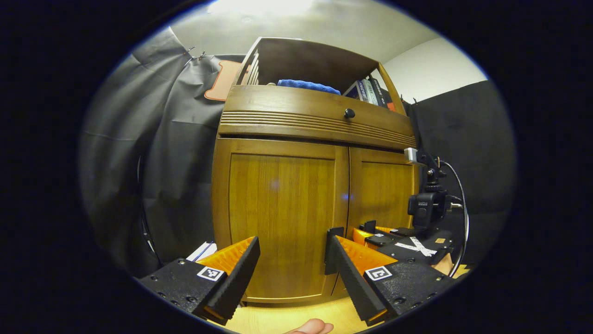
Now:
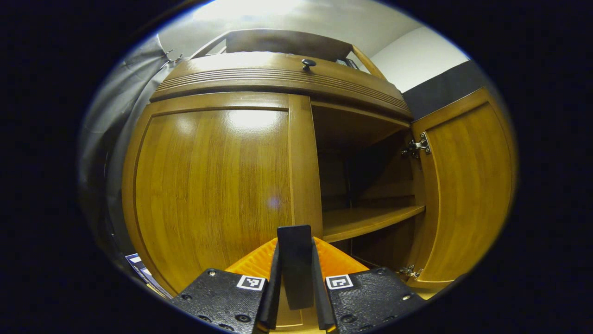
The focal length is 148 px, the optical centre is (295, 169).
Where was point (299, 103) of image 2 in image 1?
[341, 154]
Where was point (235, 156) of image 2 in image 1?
[303, 191]
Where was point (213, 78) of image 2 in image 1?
[276, 123]
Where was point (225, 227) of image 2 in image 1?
[295, 229]
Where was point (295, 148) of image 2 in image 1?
[336, 187]
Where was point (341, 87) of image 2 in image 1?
[369, 135]
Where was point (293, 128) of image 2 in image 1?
[337, 175]
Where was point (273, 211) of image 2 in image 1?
[321, 221]
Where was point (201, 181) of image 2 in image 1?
[283, 206]
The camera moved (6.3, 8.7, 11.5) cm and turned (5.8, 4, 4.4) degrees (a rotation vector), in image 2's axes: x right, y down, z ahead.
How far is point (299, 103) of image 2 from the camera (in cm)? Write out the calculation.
Same point in image 1: (341, 154)
Lens distortion: too large to triangulate
Depth: about 17.7 cm
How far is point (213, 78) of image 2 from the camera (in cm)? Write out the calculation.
Same point in image 1: (276, 123)
Lens distortion: too large to triangulate
Depth: about 15.6 cm
